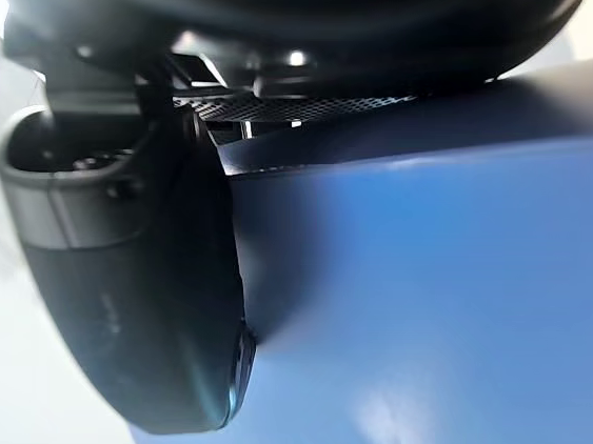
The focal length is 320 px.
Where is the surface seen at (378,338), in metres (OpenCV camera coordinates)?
(0.019, 0.027, 0.074)

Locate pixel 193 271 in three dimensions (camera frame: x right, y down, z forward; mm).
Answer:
(-21, 10, 66)

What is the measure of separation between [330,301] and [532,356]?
4.1 centimetres

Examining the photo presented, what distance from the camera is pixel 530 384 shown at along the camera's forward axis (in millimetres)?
63

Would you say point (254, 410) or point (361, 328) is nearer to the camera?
point (361, 328)

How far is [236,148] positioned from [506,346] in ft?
0.267

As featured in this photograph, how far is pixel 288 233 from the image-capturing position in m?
0.073

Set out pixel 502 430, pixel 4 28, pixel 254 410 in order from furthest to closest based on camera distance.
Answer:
pixel 254 410 > pixel 502 430 > pixel 4 28

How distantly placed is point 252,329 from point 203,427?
0.025 m

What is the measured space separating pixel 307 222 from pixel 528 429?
0.066 metres

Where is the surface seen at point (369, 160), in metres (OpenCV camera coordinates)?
(0.014, -0.012, 0.059)

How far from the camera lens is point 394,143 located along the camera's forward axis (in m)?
0.063

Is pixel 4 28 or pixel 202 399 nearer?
pixel 4 28

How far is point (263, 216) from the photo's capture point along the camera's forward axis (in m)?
0.075

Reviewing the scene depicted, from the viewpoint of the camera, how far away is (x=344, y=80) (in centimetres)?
6.1

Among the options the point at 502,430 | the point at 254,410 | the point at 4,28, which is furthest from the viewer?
the point at 254,410

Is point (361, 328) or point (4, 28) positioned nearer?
point (4, 28)

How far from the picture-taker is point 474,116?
6.3cm

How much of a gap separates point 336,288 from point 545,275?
0.131ft

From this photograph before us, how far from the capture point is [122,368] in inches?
2.65

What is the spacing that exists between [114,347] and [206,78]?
2.19 inches

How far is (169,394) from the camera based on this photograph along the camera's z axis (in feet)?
0.233

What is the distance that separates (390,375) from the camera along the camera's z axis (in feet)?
0.253
